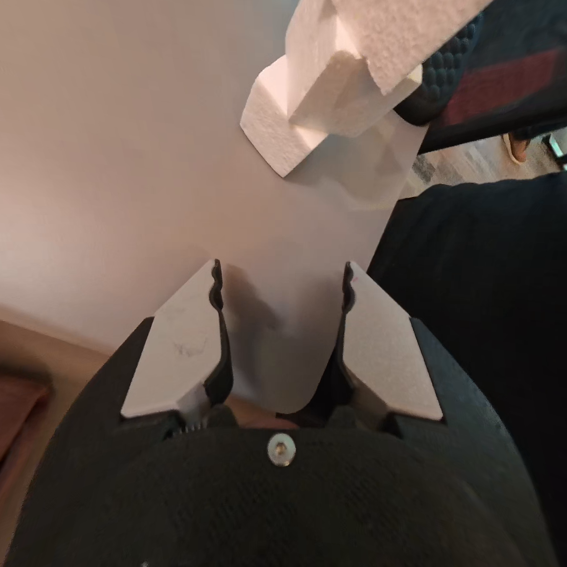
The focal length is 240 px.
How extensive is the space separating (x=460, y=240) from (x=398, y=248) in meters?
0.048

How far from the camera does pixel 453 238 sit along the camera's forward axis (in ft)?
0.672

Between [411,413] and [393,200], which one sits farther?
[393,200]

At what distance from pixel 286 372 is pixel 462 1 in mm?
205

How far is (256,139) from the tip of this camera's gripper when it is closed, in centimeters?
9.1

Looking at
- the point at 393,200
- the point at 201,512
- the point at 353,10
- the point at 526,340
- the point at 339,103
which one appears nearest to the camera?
the point at 201,512

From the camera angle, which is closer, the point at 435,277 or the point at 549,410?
the point at 549,410

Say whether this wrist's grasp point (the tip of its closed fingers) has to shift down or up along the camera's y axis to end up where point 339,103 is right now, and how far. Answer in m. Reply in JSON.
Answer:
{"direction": "up", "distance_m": 0.077}

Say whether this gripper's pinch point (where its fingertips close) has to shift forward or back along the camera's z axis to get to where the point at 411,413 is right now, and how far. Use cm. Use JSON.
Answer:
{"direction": "back", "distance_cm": 9.2}

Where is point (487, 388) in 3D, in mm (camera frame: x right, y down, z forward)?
(130, 67, 152)

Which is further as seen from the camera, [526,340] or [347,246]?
[347,246]

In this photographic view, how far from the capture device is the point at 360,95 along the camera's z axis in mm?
117

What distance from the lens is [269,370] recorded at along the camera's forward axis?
18.8 cm

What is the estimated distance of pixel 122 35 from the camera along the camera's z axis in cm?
14.5

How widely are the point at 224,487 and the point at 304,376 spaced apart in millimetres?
165

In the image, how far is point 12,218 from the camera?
127 mm

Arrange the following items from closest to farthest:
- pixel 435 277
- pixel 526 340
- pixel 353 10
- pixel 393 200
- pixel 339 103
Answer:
pixel 353 10
pixel 339 103
pixel 526 340
pixel 435 277
pixel 393 200

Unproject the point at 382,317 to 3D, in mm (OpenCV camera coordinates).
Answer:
(37, 13, 90)

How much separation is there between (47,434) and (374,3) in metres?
0.286

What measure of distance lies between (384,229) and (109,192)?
237 mm

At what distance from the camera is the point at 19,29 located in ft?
0.415

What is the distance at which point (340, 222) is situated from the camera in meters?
0.214

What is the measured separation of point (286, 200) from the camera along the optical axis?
0.629 feet

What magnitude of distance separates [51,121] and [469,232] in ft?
0.975

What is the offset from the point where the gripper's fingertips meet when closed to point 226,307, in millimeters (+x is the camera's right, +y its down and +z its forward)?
(-42, 33, 22)

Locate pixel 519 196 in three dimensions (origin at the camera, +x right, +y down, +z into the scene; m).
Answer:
(0.195, -0.072, 0.197)

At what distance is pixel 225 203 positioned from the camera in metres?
0.172
